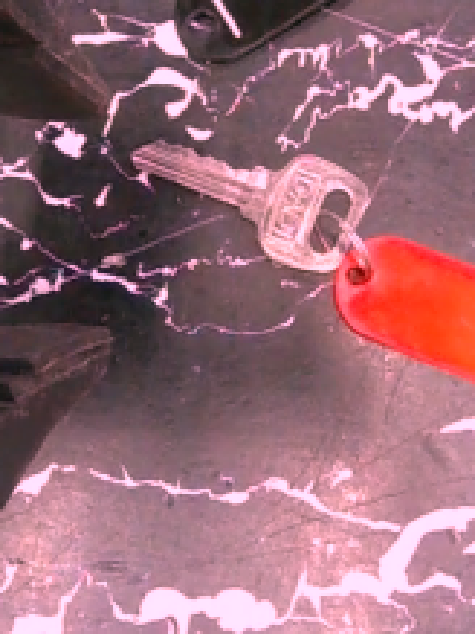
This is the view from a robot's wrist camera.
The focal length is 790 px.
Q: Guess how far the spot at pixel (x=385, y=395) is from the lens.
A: 17.0 cm
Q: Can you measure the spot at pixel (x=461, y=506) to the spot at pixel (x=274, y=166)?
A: 8.2 cm
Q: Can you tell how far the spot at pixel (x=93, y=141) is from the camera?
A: 18.1 cm
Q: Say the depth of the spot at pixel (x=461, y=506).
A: 16.7 cm
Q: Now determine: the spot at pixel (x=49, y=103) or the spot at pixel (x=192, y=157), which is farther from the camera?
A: the spot at pixel (x=192, y=157)
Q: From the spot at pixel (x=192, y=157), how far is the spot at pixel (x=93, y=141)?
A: 2.4 cm
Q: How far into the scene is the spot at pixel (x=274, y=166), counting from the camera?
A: 17.6 cm
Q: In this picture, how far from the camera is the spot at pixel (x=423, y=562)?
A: 16.7 cm
